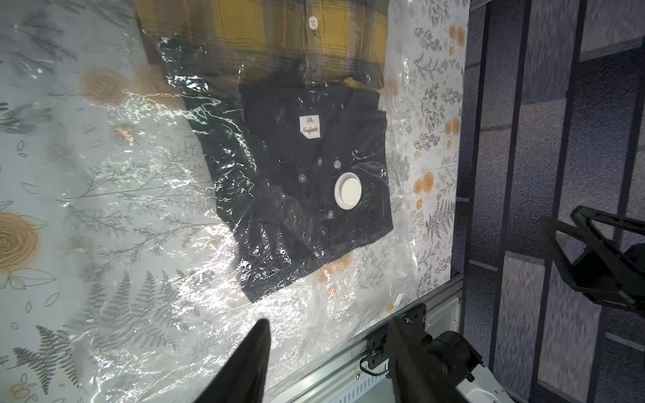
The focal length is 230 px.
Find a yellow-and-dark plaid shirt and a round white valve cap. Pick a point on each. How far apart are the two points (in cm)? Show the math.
Yellow-and-dark plaid shirt: at (252, 41), depth ≈ 22.9 cm
Round white valve cap: at (348, 189), depth ≈ 33.5 cm
Gap in the image plane ≈ 17.4 cm
Depth gap = 33.5 - 22.9 = 10.6 cm
Straight-line distance = sqrt(gap in the image plane^2 + depth gap^2) = sqrt(17.4^2 + 10.6^2) = 20.4 cm
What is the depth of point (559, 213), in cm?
51.0
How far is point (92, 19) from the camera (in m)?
0.193
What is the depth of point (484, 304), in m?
0.642
